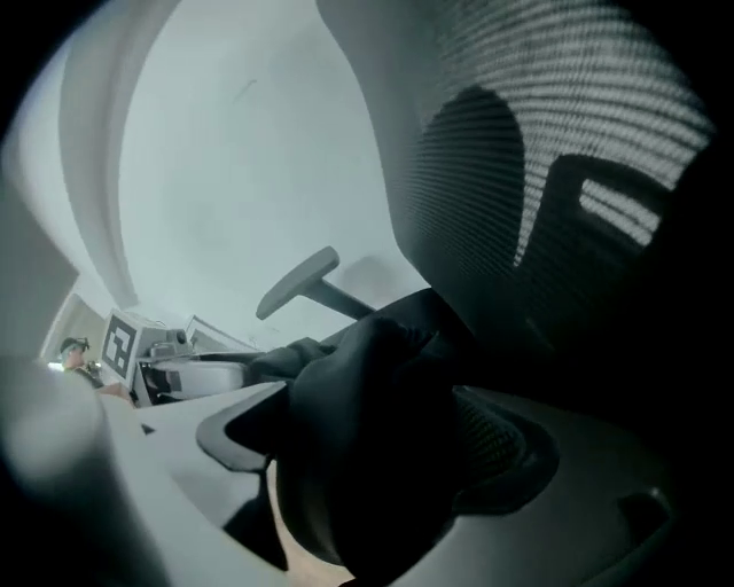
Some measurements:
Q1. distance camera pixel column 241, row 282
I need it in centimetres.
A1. 57.1 centimetres

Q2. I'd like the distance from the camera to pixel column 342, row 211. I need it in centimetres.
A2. 35.5 centimetres

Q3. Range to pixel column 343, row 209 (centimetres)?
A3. 35.0 centimetres

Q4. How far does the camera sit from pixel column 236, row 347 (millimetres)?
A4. 1136 millimetres

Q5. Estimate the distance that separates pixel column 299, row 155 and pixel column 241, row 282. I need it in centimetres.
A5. 51.5 centimetres

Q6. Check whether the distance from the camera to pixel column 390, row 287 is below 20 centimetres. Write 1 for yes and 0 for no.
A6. 0

